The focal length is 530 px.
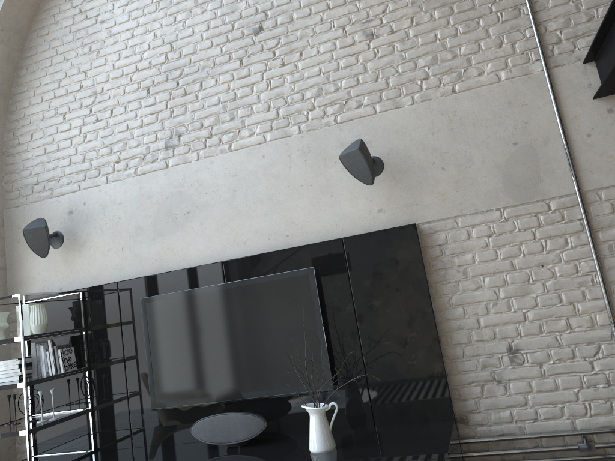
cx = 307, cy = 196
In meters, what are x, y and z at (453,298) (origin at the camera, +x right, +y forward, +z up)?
(0.90, 3.28, -0.63)

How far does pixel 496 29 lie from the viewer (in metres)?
3.42

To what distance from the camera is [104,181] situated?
4222mm

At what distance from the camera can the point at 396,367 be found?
10.6ft

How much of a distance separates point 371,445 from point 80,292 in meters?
2.44

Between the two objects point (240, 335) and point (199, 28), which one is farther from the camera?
point (199, 28)

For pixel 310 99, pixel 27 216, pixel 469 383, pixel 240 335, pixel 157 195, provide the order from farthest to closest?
pixel 27 216 > pixel 157 195 > pixel 310 99 > pixel 240 335 > pixel 469 383

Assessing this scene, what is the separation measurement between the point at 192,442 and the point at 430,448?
5.68ft

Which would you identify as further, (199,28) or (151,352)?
(199,28)

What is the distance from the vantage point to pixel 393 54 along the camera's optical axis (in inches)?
142

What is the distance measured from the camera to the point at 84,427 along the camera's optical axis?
3.87 m

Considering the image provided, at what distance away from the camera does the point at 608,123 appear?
3.14 metres

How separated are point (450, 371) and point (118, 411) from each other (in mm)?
2348

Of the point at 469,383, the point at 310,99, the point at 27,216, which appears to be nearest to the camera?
the point at 469,383

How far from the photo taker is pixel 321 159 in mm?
3670

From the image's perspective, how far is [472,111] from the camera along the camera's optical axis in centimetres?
339

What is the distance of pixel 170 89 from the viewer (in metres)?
4.15

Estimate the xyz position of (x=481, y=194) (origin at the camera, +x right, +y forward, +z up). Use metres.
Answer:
(1.09, 3.31, 0.01)

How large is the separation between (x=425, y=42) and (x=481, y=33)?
356 mm

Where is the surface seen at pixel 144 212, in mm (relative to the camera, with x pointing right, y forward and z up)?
(-1246, 4061, -129)

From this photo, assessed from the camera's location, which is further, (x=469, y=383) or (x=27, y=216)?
(x=27, y=216)

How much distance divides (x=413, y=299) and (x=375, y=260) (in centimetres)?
33

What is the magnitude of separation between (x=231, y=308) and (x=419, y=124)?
1749 millimetres
